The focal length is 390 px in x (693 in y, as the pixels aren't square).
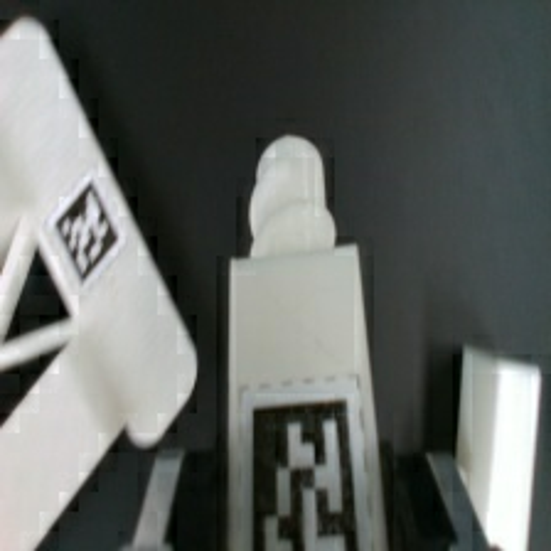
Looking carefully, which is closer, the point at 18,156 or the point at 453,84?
the point at 18,156

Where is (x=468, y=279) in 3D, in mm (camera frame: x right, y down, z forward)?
(100, 2, 205)

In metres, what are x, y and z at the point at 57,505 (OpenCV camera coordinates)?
(-0.093, 0.055, 0.163)

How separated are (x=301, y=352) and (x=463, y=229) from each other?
0.507 feet

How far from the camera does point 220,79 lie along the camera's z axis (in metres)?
0.196

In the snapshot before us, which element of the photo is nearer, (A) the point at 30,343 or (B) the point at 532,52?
(A) the point at 30,343

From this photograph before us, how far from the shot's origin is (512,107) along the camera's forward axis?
20.5 centimetres

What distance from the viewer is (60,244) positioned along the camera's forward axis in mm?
176

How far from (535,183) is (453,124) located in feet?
0.157

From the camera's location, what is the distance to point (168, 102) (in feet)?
0.639

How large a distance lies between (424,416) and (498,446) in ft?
0.124

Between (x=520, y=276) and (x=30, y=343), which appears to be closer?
(x=30, y=343)

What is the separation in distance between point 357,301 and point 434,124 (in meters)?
0.142

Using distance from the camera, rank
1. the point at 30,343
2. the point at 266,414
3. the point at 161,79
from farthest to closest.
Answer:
the point at 161,79, the point at 30,343, the point at 266,414

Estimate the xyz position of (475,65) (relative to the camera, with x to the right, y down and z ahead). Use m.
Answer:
(0.103, -0.061, 0.204)

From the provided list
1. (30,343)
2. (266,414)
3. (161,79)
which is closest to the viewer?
(266,414)

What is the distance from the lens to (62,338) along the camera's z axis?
17.4 centimetres

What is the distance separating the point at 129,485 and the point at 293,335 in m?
0.146

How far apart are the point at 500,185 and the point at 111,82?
0.661 ft

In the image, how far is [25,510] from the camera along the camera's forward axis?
16.1cm

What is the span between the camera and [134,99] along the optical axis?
194 millimetres

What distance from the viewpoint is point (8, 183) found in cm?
17.0

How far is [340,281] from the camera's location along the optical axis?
8.6 centimetres
